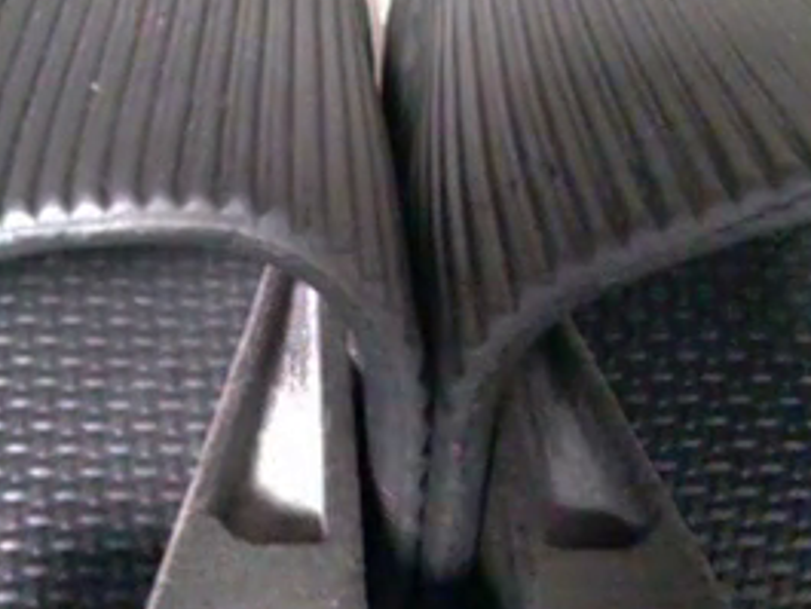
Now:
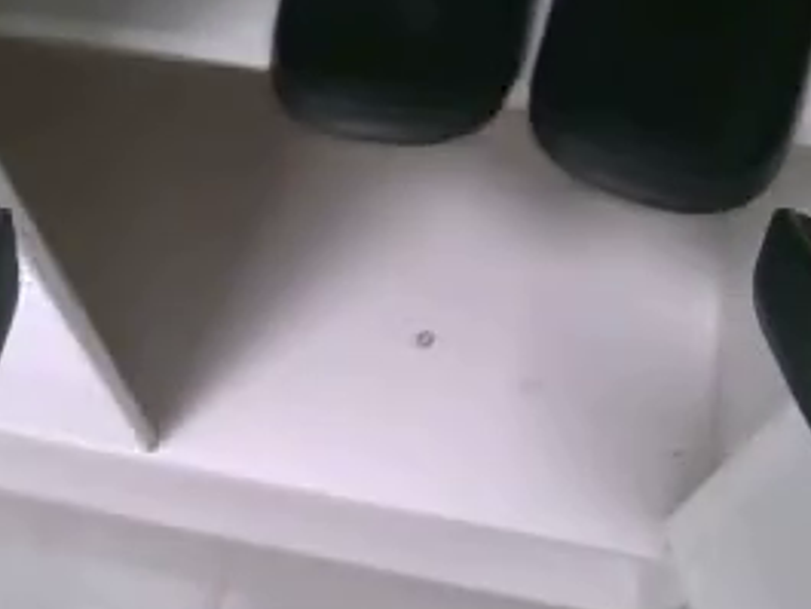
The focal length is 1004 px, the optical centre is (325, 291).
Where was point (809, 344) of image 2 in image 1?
on the gripper
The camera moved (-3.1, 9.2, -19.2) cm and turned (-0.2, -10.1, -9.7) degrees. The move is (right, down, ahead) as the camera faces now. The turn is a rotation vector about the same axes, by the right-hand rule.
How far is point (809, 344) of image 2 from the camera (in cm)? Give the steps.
Match in image 1: it moves with the camera, so can't triangulate
Depth by eye: about 11.5 cm
